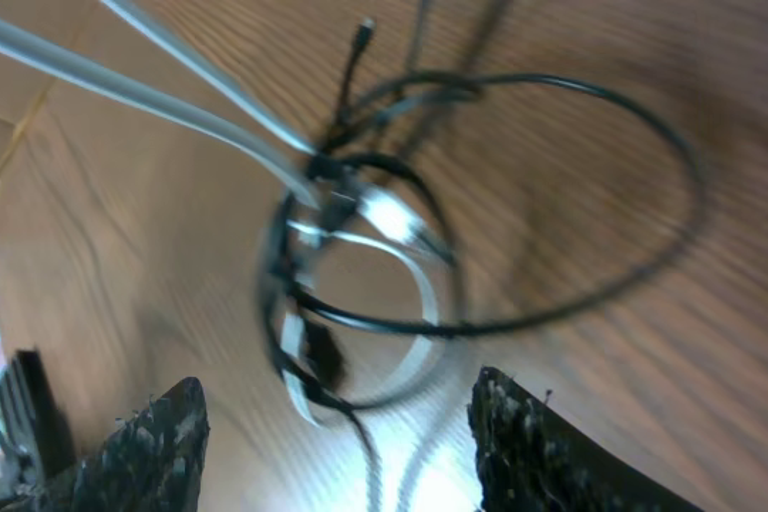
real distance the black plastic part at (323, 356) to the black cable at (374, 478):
84 millimetres
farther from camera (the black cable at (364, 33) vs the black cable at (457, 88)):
the black cable at (364, 33)
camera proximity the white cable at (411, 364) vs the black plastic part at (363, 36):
the white cable
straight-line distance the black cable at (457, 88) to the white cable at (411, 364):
183 millimetres
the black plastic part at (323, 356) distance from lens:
321 millimetres
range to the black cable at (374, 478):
281 millimetres
